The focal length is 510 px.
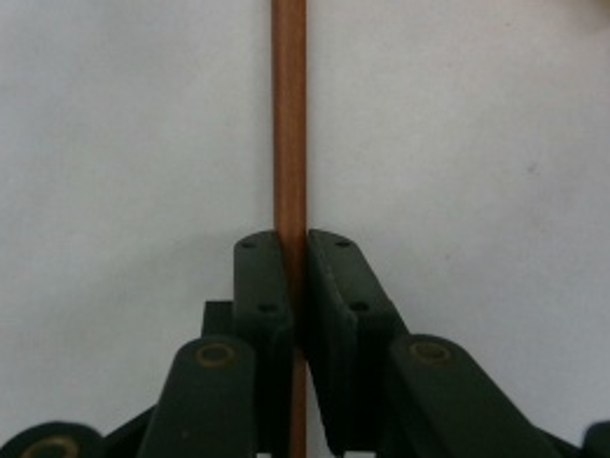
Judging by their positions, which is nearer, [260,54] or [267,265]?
[267,265]

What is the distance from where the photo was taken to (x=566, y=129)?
0.117 m

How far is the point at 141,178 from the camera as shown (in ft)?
0.352

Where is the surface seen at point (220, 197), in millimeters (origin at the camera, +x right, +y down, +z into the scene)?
(-18, -7, 109)

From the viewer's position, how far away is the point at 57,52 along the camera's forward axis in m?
0.105

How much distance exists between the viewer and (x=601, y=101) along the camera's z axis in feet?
0.385

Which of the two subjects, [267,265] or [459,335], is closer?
[267,265]

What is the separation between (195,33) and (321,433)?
87 millimetres

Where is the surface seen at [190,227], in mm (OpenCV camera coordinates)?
(-25, 0, 108)

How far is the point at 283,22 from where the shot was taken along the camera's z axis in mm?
106

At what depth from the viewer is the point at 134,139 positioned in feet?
0.351

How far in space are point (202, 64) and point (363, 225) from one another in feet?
0.162

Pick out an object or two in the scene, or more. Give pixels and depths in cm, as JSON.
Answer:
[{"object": "chopstick", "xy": [288, 99], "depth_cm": 10.8}]

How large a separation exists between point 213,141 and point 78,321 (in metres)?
0.049

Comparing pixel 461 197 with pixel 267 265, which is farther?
pixel 461 197

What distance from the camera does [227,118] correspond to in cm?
10.9

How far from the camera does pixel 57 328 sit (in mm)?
105

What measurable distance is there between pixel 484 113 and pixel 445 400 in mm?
75
